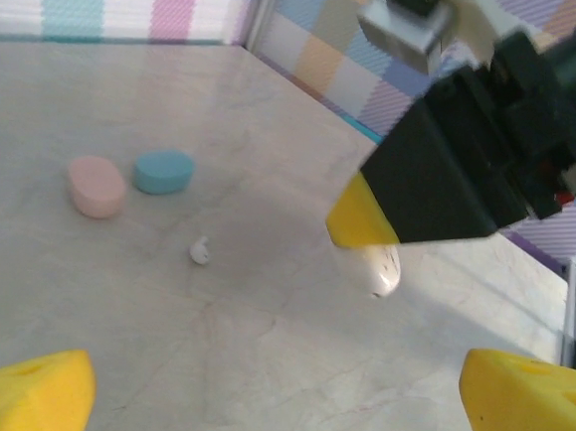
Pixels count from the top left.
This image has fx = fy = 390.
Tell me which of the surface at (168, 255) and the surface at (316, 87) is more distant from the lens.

surface at (316, 87)

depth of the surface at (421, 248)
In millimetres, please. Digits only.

489

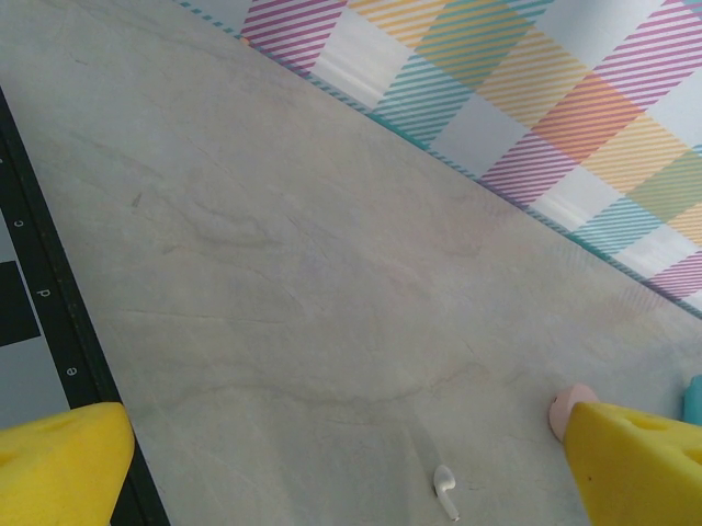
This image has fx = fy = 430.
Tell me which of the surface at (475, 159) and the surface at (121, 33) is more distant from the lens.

surface at (475, 159)

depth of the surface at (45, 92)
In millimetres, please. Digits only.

301

